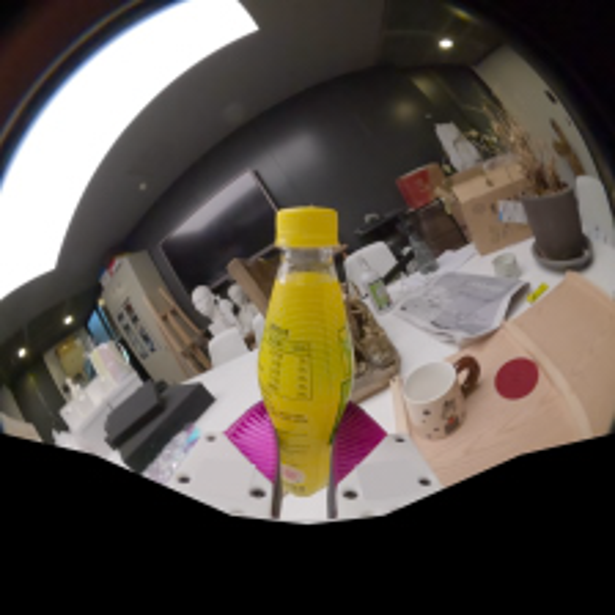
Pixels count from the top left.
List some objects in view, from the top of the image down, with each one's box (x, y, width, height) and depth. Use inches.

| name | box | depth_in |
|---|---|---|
| cardboard box | [395, 162, 50, 47] | 67.0 |
| cardboard box | [450, 165, 83, 90] | 24.1 |
| small glass cup | [491, 253, 31, 27] | 18.3 |
| crumpled newspaper | [395, 272, 132, 74] | 22.3 |
| white statue | [228, 286, 30, 52] | 97.5 |
| white statue | [192, 286, 50, 49] | 99.4 |
| white mug | [404, 357, 76, 82] | 13.1 |
| black box | [118, 384, 96, 88] | 30.2 |

